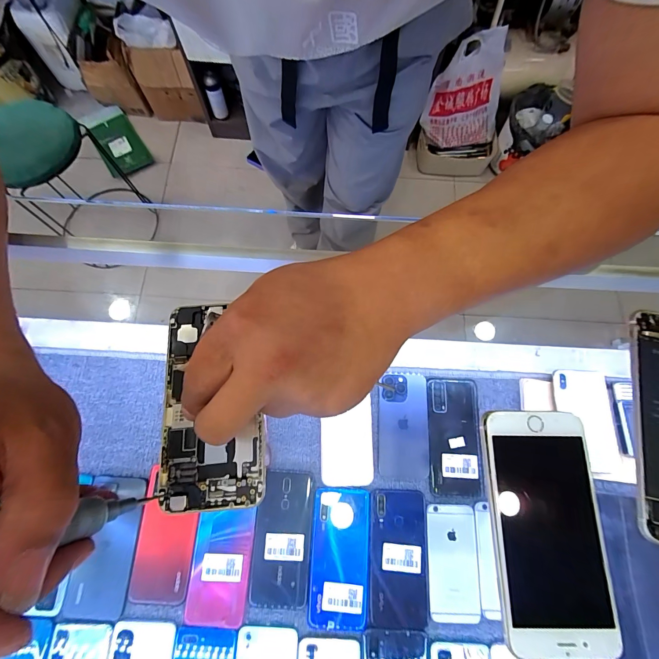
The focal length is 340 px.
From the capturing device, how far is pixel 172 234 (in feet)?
4.240

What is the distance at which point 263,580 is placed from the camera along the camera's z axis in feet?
1.406

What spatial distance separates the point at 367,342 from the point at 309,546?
0.382 metres

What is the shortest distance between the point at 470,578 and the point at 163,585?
1.293 ft

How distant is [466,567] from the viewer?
43.9cm

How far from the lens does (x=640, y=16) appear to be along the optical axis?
193 millimetres

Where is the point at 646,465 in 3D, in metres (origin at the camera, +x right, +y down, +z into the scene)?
(0.208, 0.089, 0.220)

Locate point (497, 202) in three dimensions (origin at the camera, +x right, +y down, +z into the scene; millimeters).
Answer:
(104, -78, 206)

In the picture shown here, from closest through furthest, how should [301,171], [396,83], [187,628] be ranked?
1. [187,628]
2. [396,83]
3. [301,171]

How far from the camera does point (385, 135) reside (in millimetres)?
626

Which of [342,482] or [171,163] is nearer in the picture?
[342,482]

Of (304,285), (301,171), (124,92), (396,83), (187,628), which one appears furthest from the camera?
(124,92)

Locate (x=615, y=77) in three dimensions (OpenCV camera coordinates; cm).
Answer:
(18.4, -16.2, 21.5)

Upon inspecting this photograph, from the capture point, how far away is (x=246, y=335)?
0.162 m

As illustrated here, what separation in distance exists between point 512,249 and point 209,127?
1560mm

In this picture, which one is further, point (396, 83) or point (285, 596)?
point (396, 83)

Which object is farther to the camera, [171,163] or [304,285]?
[171,163]

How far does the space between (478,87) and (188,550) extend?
152.0 centimetres

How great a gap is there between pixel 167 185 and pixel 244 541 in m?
1.334

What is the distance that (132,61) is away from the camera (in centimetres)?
120.9

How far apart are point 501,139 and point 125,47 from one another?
1391mm

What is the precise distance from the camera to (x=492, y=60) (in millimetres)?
1118

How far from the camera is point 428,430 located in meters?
0.486
